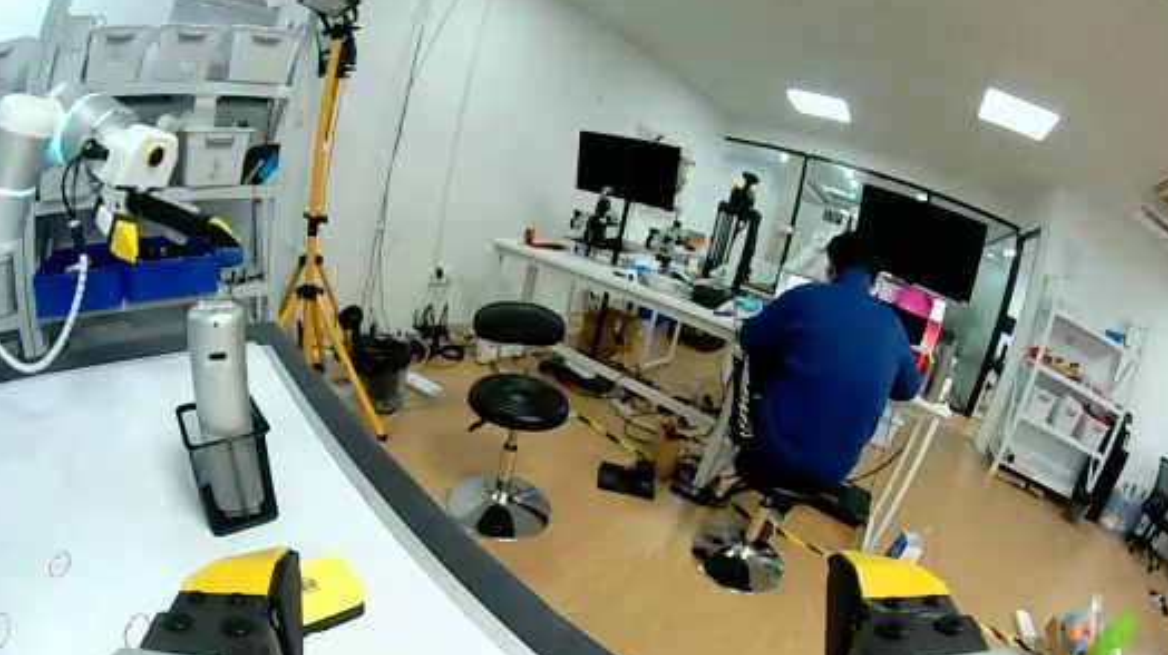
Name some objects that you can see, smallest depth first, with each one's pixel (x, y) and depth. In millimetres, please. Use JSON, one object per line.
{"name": "white storage bin", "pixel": [259, 54], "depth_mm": 1346}
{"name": "white storage bin", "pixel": [212, 157], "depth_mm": 1357}
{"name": "black monitor", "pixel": [928, 246], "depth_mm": 1472}
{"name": "black office chair", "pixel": [745, 558], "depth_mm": 1511}
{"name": "black office chair", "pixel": [498, 504], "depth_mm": 1603}
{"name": "black monitor", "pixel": [645, 172], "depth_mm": 2351}

